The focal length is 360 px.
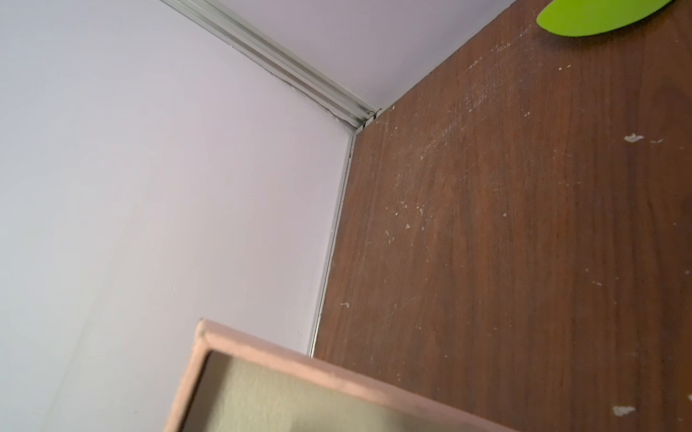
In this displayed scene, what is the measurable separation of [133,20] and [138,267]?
320mm

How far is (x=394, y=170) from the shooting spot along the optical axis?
1.546ft

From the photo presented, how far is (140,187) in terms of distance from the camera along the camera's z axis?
1.422ft

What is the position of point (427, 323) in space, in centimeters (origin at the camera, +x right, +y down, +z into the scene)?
(7.1, 9.3, 33.9)

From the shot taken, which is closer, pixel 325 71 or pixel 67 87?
pixel 67 87

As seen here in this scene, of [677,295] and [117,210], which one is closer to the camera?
[677,295]

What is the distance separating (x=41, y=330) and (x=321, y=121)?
19.21 inches

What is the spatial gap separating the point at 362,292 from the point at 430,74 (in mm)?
274

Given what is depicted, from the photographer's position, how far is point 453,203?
1.217 ft

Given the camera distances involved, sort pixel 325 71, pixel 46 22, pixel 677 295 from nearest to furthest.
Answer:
1. pixel 677 295
2. pixel 46 22
3. pixel 325 71

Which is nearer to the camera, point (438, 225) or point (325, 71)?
point (438, 225)

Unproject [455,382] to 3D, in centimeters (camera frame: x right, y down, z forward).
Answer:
(8.4, 12.4, 29.4)

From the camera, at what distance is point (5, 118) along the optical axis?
1.177ft

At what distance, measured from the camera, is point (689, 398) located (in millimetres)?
199

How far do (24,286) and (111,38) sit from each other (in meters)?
0.316

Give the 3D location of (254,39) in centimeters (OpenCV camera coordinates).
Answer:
(-14.4, -25.3, 55.3)

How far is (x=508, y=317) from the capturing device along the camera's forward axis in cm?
28.4

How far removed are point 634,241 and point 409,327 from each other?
176mm

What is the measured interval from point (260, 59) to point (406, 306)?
422 millimetres

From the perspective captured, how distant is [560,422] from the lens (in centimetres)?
23.3

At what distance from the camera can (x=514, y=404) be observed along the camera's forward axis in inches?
10.10

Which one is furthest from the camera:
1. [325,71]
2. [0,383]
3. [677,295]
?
[325,71]

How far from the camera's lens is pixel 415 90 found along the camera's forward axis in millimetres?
507
